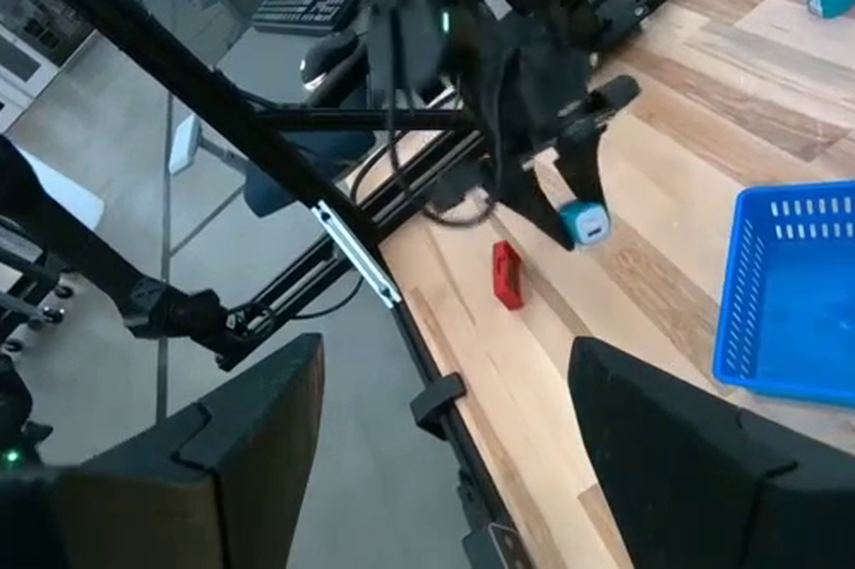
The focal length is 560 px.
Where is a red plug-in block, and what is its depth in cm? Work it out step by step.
Position in the image: (508, 261)
Opposite edges: (504, 240), (509, 309)
Apparent size = √((509 - 504)² + (309 - 240)²) = 69 px
True size ≈ 6.9 cm
Distance from the camera = focal length · true size / apparent size = 560 · 6.9 / 69 = 56.0 cm
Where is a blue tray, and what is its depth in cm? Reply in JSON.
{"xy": [831, 312], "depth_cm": 38.5}
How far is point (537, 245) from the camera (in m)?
0.58
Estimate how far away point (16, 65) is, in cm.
494.5
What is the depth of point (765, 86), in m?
0.51
